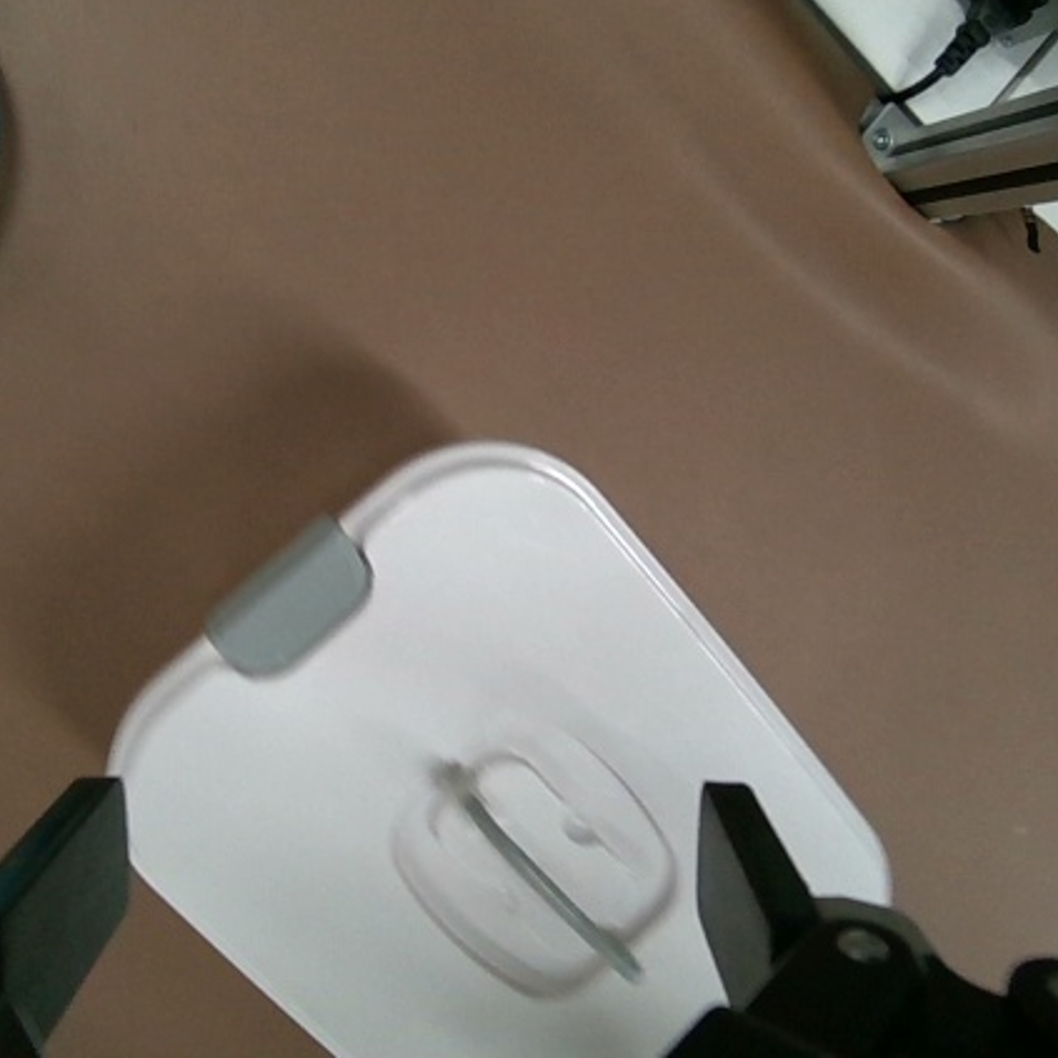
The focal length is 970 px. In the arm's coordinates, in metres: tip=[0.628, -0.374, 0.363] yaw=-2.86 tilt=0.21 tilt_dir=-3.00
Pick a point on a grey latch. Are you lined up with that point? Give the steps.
Grey latch: at (268, 626)
Spot straight below the gripper: (334, 571)
Gap right in the image ≈ -0.025 m
Gap up in the image ≈ -0.020 m
Image right, in the arm's axes = (cos(yaw), sin(yaw)) = (cos(-2.86), sin(-2.86)) = (-0.961, -0.278)
Image up, in the arm's axes = (-sin(yaw), cos(yaw)) = (0.278, -0.961)
Move = gap right · image right + gap up · image up = -0.025 · (-0.961, -0.278) + (-0.020) · (0.278, -0.961) = (0.018, 0.026) m
Target = tip + move = (0.628, -0.374) + (0.018, 0.026) = (0.646, -0.348) m
Distance to move = √(0.018² + 0.026²) = 0.032 m
Lined up (within 0.02 m)? 0.032 ≥ 0.02, so no
